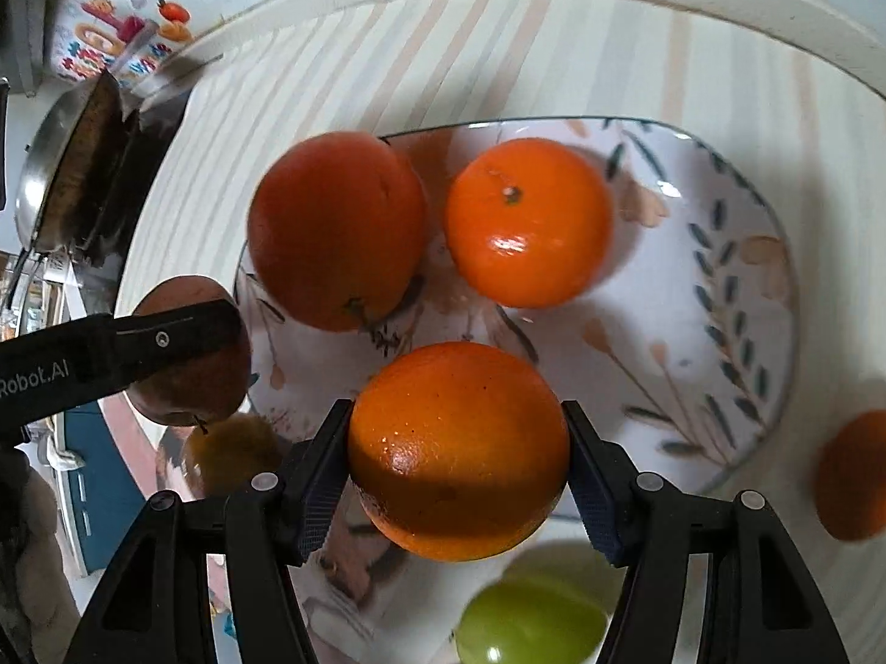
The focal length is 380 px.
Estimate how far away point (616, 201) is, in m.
0.14
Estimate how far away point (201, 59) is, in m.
0.38
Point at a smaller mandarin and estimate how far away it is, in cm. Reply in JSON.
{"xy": [528, 222], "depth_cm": 11.1}
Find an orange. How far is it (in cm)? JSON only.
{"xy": [458, 448], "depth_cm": 8.2}
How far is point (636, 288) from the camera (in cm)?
13.8
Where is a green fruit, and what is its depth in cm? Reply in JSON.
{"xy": [528, 631], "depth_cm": 9.7}
